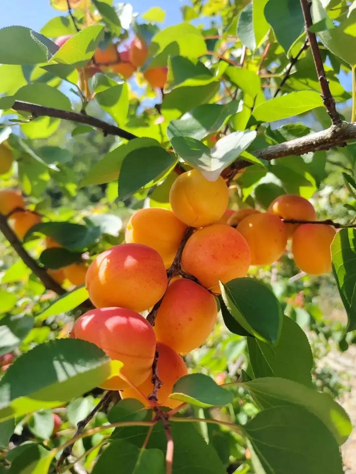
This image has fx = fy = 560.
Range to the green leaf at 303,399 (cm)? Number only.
30.4

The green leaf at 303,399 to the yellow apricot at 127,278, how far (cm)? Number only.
12.2

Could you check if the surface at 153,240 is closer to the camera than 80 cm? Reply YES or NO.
YES

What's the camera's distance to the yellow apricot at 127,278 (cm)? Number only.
34.1

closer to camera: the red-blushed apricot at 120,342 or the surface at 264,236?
red-blushed apricot at 120,342

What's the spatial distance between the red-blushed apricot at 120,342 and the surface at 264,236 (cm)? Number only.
18.1

